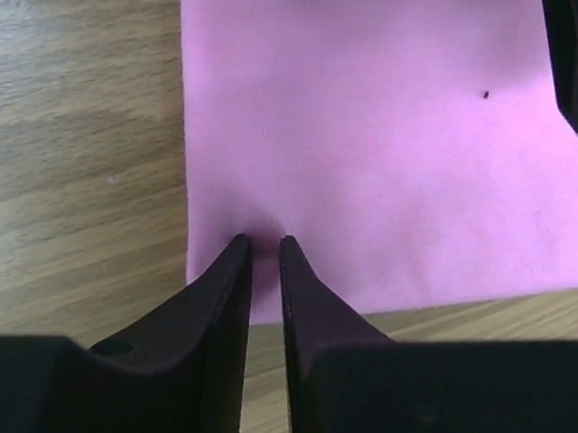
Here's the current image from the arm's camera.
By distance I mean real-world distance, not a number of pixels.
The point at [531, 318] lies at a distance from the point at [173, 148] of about 15.4 centimeters.
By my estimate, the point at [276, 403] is 18.2 centimeters from the camera.
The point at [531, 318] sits 20.8 centimeters from the camera.
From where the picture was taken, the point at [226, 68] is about 13.1 centimeters away.
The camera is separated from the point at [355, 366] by 3.4 centimeters.
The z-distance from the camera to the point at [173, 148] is 13.8 centimeters.
